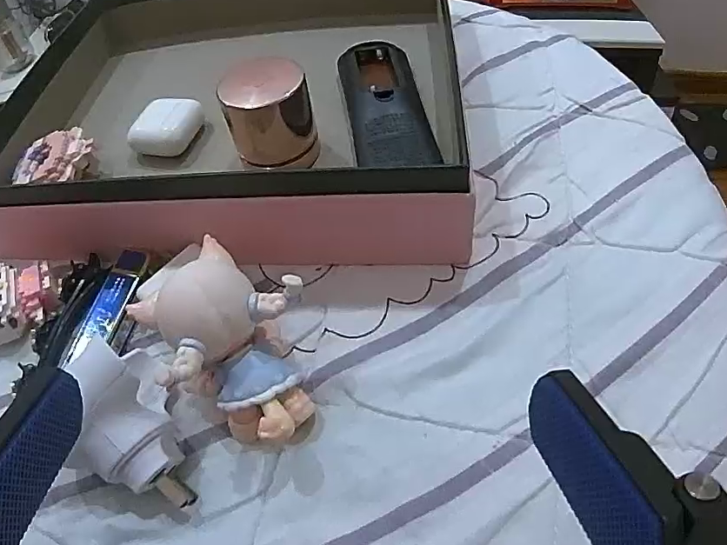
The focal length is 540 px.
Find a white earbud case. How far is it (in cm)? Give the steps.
Pixel: (165, 125)
Edges: (145, 154), (189, 98)
Span in the image = sqrt((189 - 145)^2 + (154 - 98)^2) = 71 px
True span: about 4.4 cm
Depth = focal length * true span / span in the image = 540 * 4.4 / 71 = 33.5 cm
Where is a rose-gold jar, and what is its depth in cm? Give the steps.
Pixel: (267, 115)
Edges: (228, 124), (311, 106)
Span in the image = sqrt((311 - 228)^2 + (124 - 106)^2) = 85 px
True span: about 4.3 cm
Depth = focal length * true span / span in the image = 540 * 4.3 / 85 = 27.3 cm
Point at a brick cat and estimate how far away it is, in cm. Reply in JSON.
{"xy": [9, 297], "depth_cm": 24.9}
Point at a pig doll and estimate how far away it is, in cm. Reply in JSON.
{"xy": [226, 323], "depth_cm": 19.3}
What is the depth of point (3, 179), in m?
0.311
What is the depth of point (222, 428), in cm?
21.0
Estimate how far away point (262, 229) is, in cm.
24.3
